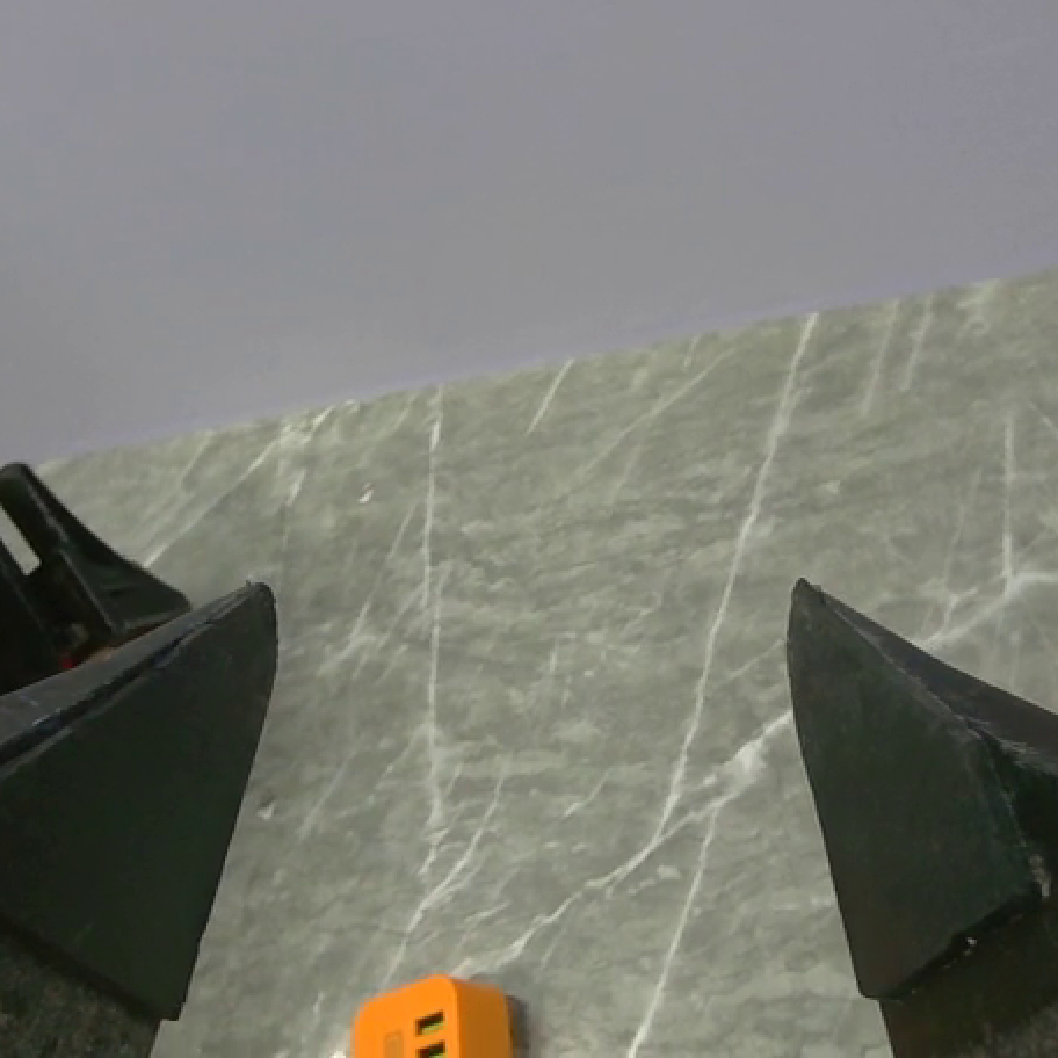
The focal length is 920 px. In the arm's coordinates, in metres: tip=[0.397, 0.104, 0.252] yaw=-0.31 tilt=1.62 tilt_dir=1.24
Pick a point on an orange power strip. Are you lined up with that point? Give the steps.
Orange power strip: pixel (439, 1017)
Going straight down, the gripper lands at: (796, 993)
Error right in the image ≈ -0.119 m
Error up in the image ≈ -0.007 m
Image right, in the arm's axes = (cos(yaw), sin(yaw)) = (cos(-0.31), sin(-0.31)) = (0.952, -0.305)
Image up, in the arm's axes = (-sin(yaw), cos(yaw)) = (0.305, 0.952)
Move = error right · image right + error up · image up = -0.119 · (0.952, -0.305) + (-0.007) · (0.305, 0.952) = (-0.115, 0.030) m
New position = tip + move = (0.397, 0.104) + (-0.115, 0.030) = (0.282, 0.134) m
Distance to move = √((-0.115)² + 0.030²) = 0.119 m
Lined up (within 0.02 m)? 0.119 ≥ 0.02, so no
